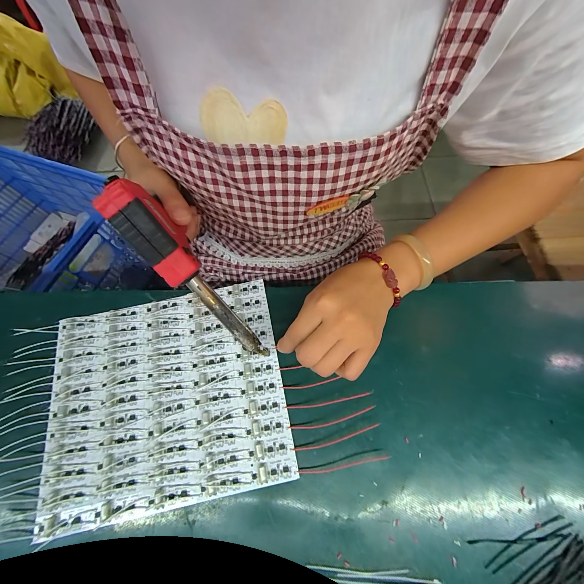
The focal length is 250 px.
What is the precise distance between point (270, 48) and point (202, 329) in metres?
0.24

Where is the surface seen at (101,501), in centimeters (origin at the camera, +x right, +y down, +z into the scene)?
(-16.8, 18.5, 21.8)

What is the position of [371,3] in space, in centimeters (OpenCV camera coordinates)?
(4.4, -16.0, 13.7)

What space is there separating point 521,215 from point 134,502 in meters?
0.45

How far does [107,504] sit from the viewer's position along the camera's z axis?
0.712ft

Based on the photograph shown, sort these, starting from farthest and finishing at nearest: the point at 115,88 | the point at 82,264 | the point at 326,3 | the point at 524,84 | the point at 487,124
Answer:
the point at 82,264, the point at 487,124, the point at 524,84, the point at 115,88, the point at 326,3

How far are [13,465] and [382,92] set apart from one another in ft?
1.44

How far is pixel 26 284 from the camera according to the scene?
970 mm

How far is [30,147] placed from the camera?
49.15 inches

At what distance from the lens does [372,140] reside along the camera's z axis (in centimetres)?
17.4

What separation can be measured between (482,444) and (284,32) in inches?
14.07

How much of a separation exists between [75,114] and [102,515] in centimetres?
180.4

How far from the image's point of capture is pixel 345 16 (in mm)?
142

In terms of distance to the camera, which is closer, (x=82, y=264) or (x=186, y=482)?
(x=186, y=482)

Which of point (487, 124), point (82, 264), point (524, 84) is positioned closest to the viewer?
point (524, 84)

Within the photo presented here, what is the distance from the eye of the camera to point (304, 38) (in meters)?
0.15

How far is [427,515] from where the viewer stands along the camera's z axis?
21.1cm

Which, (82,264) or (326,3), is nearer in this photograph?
(326,3)

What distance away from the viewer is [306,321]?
0.688 feet

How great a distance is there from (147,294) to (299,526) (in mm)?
276

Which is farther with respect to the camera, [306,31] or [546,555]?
[546,555]

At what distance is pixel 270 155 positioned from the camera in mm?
178

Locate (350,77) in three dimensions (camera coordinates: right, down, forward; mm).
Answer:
(38, -142, 163)
